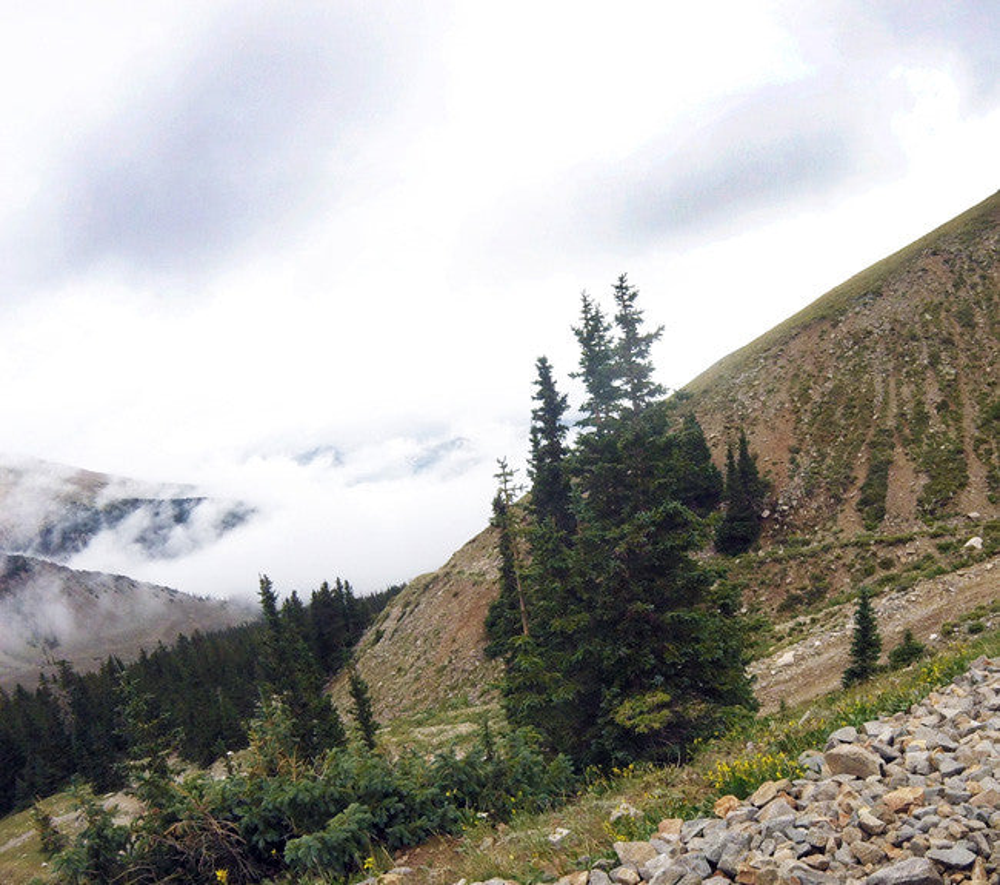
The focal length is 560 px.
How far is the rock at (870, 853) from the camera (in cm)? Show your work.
Edges: (852, 853), (885, 853)
Physical size ≈ 30.1 cm
Apparent size = 885 - 852 = 33 px
Distance = focal length × physical size / apparent size = 560 × 30.1 / 33 = 510.8 cm
